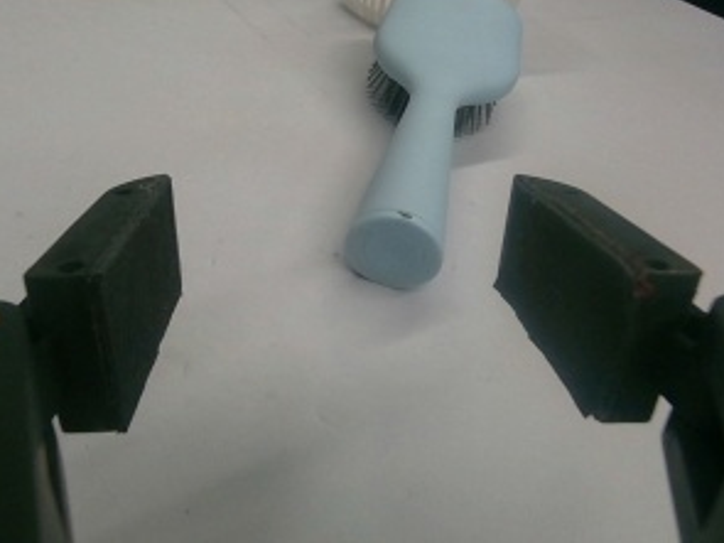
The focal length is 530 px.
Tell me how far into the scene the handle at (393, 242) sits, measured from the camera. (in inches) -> 6.4 inches
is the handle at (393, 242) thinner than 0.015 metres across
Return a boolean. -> False
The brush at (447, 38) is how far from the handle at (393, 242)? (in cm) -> 13.7 centimetres
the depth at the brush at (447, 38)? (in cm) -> 25.1 centimetres
